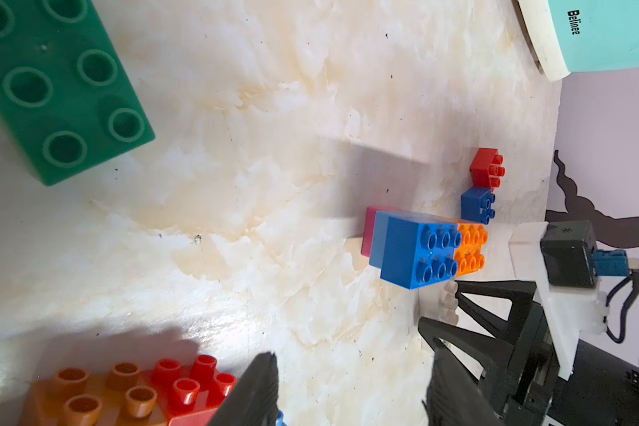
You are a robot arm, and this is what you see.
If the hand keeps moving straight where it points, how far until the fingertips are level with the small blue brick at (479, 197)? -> 9.2 inches.
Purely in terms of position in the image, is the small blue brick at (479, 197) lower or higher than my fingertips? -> Higher.
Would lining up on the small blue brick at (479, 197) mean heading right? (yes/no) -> Yes.
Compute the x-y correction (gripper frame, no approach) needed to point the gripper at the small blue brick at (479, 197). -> 5.0 inches right, 3.2 inches down.
